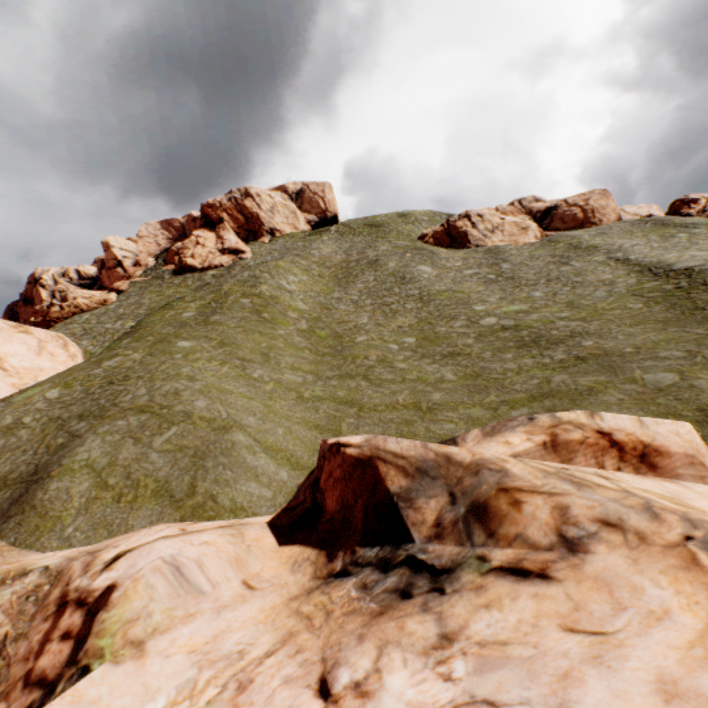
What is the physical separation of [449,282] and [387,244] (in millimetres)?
25151

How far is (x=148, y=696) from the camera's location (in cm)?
594

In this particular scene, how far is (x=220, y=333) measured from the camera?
27.7m

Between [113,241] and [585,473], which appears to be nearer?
[585,473]

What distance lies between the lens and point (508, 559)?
7140mm

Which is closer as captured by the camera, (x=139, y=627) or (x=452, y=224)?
(x=139, y=627)

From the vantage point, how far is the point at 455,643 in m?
5.83

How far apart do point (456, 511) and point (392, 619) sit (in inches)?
105

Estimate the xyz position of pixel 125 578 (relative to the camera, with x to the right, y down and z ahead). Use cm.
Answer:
(-443, 434, 815)

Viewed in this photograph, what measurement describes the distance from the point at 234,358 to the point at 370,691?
20459 millimetres

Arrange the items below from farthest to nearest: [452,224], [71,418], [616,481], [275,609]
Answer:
[452,224]
[71,418]
[616,481]
[275,609]

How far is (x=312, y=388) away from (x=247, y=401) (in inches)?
191

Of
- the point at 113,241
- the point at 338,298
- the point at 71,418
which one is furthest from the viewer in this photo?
the point at 113,241

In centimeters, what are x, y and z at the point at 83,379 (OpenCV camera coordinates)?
(-1425, 132, 2195)

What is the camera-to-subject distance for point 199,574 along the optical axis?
8609 millimetres

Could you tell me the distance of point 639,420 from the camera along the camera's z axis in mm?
11777

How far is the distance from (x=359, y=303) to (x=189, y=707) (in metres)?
34.2

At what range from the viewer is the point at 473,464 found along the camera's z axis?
9878mm

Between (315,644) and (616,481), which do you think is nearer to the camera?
(315,644)

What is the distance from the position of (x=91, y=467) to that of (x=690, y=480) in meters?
17.7

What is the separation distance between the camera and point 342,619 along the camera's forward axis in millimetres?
6940

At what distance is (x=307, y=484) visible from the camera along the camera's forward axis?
12727 millimetres

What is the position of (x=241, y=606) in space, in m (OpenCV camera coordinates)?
(-2.18, 4.88, 8.20)
